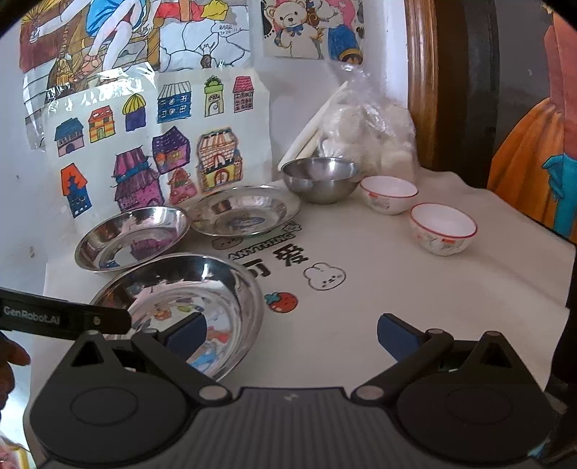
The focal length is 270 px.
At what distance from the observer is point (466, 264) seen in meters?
0.255

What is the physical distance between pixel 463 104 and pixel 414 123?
243mm

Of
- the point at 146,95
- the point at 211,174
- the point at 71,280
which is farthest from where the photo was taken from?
the point at 211,174

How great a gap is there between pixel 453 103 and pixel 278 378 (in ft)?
2.483

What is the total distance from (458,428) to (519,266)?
1.028 ft

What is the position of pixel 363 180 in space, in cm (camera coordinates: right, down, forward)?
(11.2, -10.4, 39.0)

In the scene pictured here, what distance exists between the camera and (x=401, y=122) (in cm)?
44.4

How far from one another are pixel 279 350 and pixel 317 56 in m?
0.515

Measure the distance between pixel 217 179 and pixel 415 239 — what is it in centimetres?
31.0

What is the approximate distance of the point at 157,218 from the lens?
13.35 inches

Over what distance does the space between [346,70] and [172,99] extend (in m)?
0.338

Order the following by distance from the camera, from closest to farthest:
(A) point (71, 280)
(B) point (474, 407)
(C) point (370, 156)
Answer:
(B) point (474, 407) → (A) point (71, 280) → (C) point (370, 156)

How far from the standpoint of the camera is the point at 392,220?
1.153 ft

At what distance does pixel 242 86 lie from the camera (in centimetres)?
37.5

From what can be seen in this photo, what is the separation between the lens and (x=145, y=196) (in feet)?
1.173

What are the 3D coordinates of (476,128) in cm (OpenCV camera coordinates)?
(53.2, -34.5, 57.7)

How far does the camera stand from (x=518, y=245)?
0.277 m

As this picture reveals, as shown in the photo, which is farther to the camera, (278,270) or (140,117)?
(140,117)

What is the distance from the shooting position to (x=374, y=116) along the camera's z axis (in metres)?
0.415

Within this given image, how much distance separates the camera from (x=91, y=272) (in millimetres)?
279

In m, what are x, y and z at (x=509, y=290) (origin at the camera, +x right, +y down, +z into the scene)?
(0.227, 0.042, 0.210)

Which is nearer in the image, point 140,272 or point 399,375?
point 399,375

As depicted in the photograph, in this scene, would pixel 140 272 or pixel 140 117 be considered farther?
pixel 140 117
